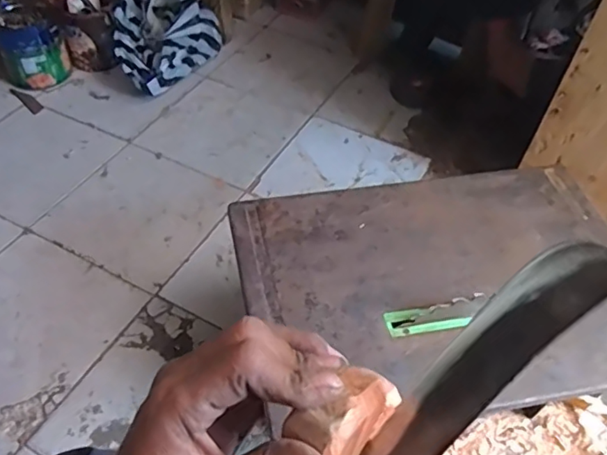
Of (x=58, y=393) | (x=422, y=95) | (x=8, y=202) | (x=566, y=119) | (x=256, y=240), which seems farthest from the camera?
(x=422, y=95)

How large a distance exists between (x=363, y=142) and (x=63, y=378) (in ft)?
2.530

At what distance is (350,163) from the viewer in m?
1.161

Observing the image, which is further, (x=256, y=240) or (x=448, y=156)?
(x=448, y=156)

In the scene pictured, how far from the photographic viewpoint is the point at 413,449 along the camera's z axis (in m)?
0.253

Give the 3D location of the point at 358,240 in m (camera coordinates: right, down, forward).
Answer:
(0.070, 0.017, 0.707)

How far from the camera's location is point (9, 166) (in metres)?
1.078

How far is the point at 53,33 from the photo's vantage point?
1.230 metres

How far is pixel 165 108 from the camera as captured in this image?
4.099ft

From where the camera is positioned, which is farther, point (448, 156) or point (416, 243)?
point (448, 156)

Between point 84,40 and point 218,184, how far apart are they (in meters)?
0.536

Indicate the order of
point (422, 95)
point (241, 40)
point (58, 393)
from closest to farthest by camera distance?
point (58, 393)
point (422, 95)
point (241, 40)

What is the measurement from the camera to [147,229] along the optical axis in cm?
100.1

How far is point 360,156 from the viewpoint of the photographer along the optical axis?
46.39 inches

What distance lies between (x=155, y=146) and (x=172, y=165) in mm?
77

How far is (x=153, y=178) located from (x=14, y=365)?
45.3 cm

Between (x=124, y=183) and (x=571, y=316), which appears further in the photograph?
(x=124, y=183)

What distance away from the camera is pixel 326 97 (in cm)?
133.2

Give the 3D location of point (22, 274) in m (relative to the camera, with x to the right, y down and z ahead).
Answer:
(-0.488, 0.081, 0.910)

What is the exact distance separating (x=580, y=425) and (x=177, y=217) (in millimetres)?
747

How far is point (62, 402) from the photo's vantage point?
0.774 meters

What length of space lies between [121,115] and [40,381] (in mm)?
654

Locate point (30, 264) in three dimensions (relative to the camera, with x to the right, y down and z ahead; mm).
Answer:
(-481, 64, 926)
